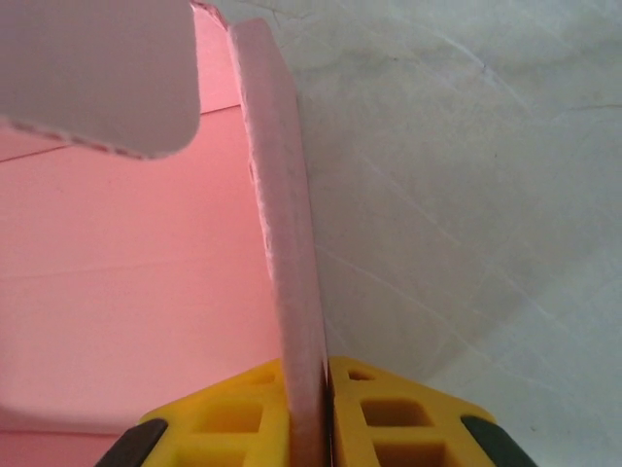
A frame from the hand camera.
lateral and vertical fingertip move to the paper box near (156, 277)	left 0.050 metres and up 0.006 metres
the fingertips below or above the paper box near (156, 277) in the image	below
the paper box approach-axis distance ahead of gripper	0.035 metres
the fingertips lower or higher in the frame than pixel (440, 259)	lower
